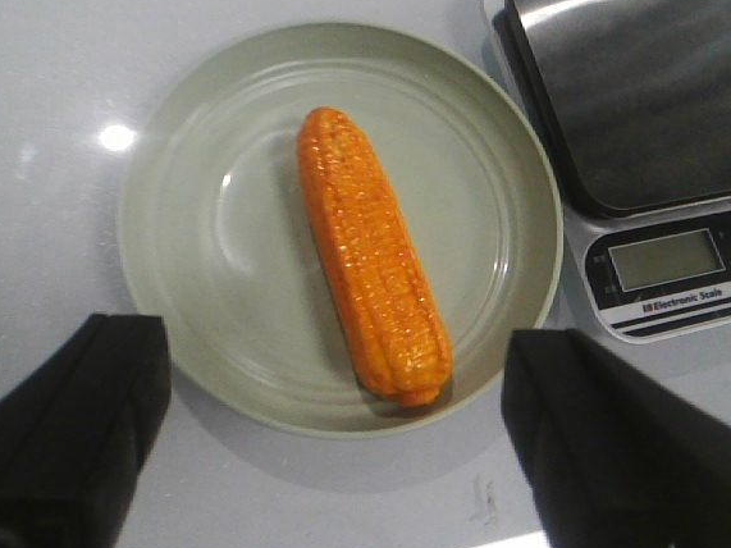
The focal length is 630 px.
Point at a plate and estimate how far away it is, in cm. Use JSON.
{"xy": [220, 260], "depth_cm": 28.6}
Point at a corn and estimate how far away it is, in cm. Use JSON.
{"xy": [397, 337], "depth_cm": 24.6}
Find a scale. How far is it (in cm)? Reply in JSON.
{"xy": [625, 54], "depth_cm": 32.1}
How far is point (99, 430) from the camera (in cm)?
8.0
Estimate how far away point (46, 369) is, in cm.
9.2
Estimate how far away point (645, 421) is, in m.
0.080
